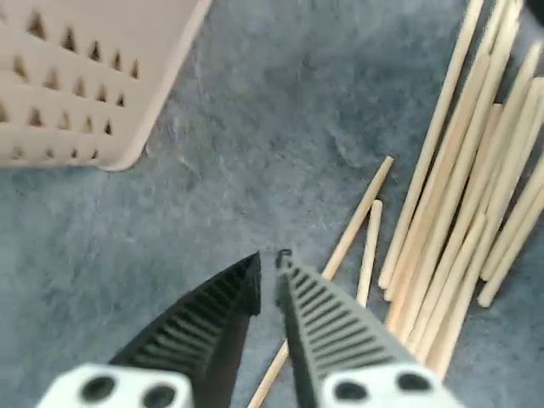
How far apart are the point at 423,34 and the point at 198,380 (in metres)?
0.186

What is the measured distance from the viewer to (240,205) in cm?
21.4

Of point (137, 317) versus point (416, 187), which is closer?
point (416, 187)

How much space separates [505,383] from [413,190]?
4.34 inches

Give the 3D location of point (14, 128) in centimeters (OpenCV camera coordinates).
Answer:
(-9.2, -2.7, 13.8)

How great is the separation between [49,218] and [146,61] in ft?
0.389

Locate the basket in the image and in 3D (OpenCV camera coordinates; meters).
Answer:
(93, 94), at (-0.077, -0.047, 0.168)

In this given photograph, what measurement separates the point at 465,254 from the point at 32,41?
198 mm

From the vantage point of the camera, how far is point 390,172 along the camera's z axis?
19.8cm

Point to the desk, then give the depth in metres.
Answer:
(255,127), 0.209 metres

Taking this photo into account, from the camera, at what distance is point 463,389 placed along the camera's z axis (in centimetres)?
20.1

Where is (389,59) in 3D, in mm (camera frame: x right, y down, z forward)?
(59, -72, 193)

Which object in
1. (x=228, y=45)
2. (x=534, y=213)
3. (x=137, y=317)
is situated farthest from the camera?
(x=137, y=317)

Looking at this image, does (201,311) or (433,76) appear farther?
(433,76)

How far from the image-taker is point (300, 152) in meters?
0.205

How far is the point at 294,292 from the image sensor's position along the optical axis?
108mm

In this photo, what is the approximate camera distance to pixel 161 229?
0.734 ft

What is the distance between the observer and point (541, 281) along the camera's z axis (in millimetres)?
190

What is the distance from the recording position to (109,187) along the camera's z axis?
0.228 metres
